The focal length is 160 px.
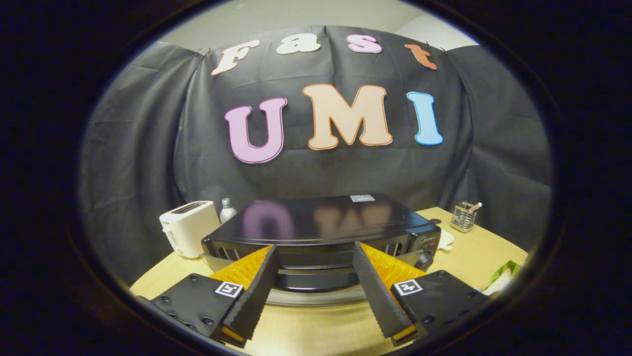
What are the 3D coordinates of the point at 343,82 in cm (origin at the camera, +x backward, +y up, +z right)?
(-56.1, 50.5, 10.4)

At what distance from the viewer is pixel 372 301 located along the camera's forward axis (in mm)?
74

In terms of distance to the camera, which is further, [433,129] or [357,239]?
[433,129]

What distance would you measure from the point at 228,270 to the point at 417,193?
78.2 centimetres

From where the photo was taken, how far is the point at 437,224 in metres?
0.506

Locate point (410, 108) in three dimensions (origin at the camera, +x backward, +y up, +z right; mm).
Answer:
(-584, 406, 418)

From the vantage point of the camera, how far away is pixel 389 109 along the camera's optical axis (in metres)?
0.587

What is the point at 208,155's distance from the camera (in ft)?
2.088

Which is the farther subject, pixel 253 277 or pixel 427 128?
pixel 427 128

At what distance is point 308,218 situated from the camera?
0.771ft

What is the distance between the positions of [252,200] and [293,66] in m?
0.756

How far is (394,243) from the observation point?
167 millimetres

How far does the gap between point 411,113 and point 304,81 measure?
505 millimetres

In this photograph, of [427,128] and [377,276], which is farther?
[427,128]

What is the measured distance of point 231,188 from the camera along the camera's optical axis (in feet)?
2.219

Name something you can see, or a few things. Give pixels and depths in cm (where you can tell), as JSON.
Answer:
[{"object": "wire holder", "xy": [464, 216]}, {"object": "black toaster oven", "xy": [321, 222], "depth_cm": 21.9}, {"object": "control knobs", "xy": [425, 257], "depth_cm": 16.4}, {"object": "small bottle", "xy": [227, 210], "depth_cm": 40.4}, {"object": "wooden table", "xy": [474, 257]}, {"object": "white slot toaster", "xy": [190, 227], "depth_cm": 34.1}]

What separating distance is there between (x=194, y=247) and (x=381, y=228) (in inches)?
19.79

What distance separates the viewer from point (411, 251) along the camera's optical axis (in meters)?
0.165
